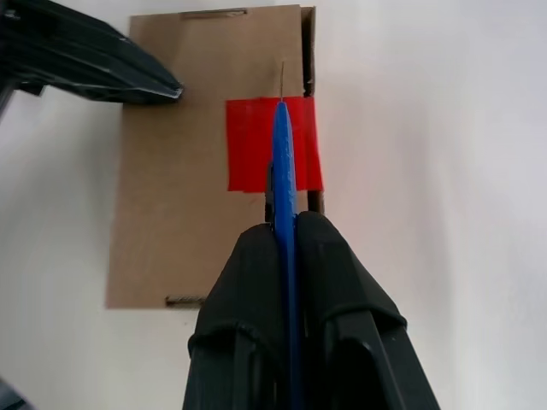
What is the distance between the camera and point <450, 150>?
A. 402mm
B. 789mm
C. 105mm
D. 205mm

D

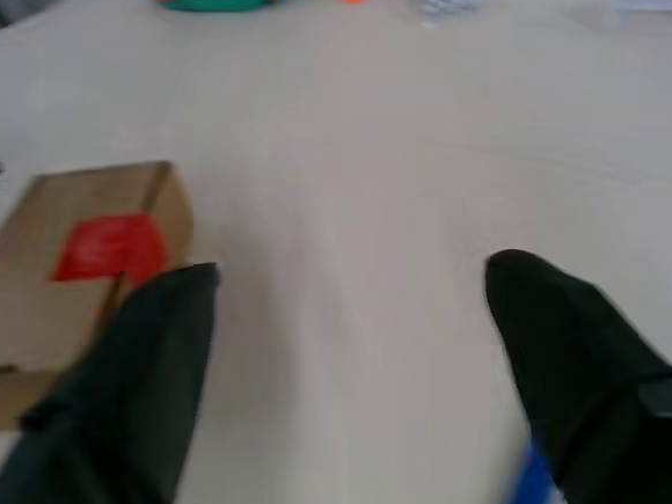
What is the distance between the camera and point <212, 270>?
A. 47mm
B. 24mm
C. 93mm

C

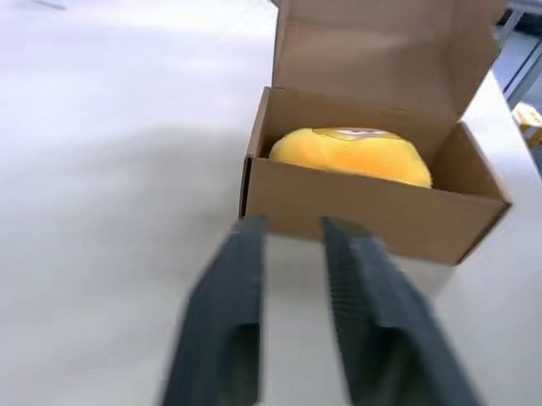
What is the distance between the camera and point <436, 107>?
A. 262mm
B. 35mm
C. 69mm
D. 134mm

A

